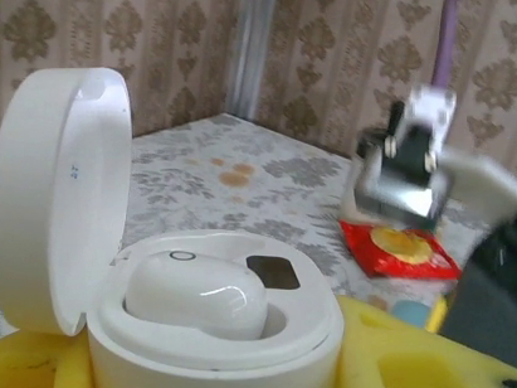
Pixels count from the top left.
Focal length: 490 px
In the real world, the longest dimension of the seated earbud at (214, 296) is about 20 mm.
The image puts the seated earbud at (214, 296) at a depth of 67 mm.
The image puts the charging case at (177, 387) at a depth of 59 mm.
